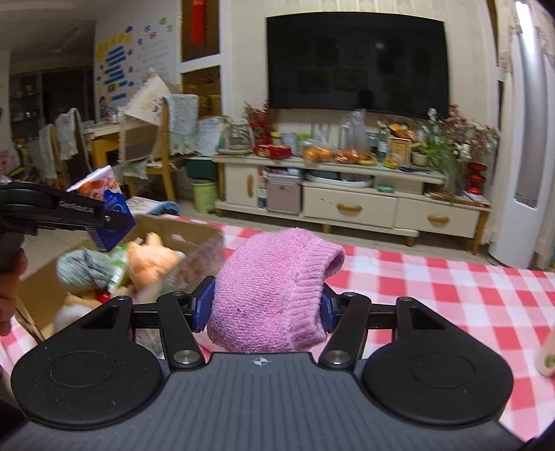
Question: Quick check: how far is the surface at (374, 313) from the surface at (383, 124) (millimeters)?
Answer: 1603 mm

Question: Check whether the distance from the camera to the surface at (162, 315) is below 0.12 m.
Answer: Yes

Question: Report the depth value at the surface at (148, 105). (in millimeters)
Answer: 1404 mm

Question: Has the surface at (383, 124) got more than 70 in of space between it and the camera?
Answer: No

